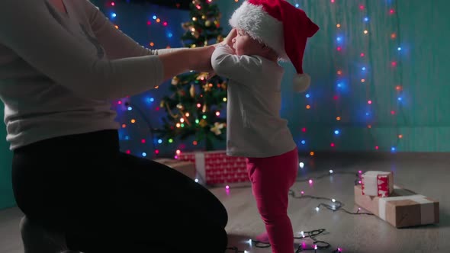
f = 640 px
Would you say the gift box at (400, 207) sits under 300 cm away from the camera? (yes/no)
Yes

With the surface at (11, 73) as zero, what's the depth of the child's white long-sleeve top at (252, 105)? Answer in a sentence.
The child's white long-sleeve top at (252, 105) is farther by 27 cm.

Which is nearest the camera out of the surface at (271, 113) and the surface at (46, 110)? Answer in a sentence.
It's the surface at (46, 110).

The gift box at (400, 207) to the child's white long-sleeve top at (252, 105), how far? Tell me briefly.
roughly 71 cm

What's the camera's distance to the surface at (10, 32)? Answer in a sentence.
I'd estimate 138 cm.

